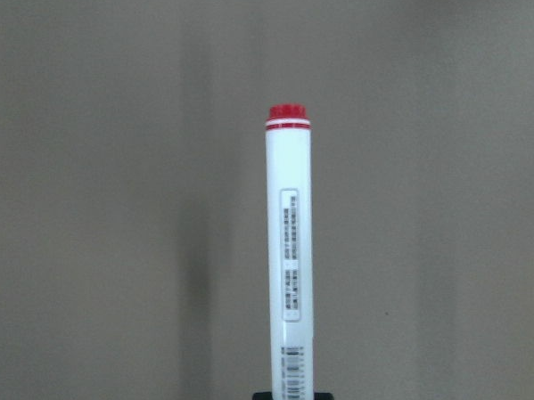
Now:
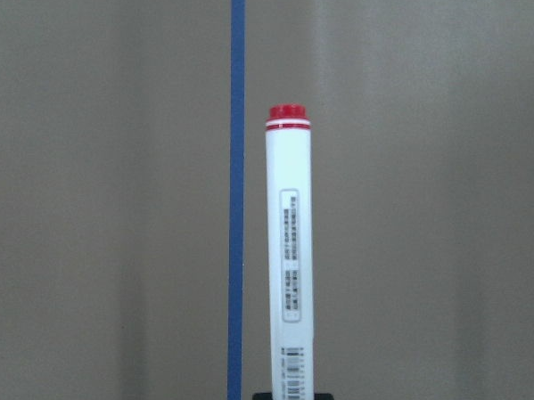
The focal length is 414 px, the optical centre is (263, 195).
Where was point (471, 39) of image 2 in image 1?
out of view
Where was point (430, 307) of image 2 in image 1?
[199, 293]
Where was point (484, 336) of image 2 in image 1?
[265, 332]
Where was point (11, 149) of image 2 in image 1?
out of view
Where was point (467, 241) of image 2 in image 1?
[250, 215]
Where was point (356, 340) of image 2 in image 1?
[106, 328]
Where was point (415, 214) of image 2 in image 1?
[188, 177]
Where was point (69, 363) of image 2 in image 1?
out of view
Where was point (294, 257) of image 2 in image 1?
moved
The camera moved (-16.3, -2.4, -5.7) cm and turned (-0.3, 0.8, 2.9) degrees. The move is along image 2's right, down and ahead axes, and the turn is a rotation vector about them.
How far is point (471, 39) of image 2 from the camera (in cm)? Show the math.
Match in image 1: out of view, so can't triangulate
Depth by eye ~ 31.3 cm
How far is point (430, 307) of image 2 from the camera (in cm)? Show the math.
Match in image 1: (199, 293)
Lens distortion: small
With the camera's turn undone = (199, 293) rotated by (0.3, -0.8, -2.9) degrees = (198, 294)
Disparity in x = 198 - 430 = -232 px
Pixels from centre = 198 - 263 = -65 px
Depth = (focal length * move right - pixels from centre * move ahead) / disparity = (414 * (-16.3) - (-65) * (-5.7)) / (-232) = (-6748.2 - 370.5) / (-232) = -7118.7 / (-232) = 30.7 cm
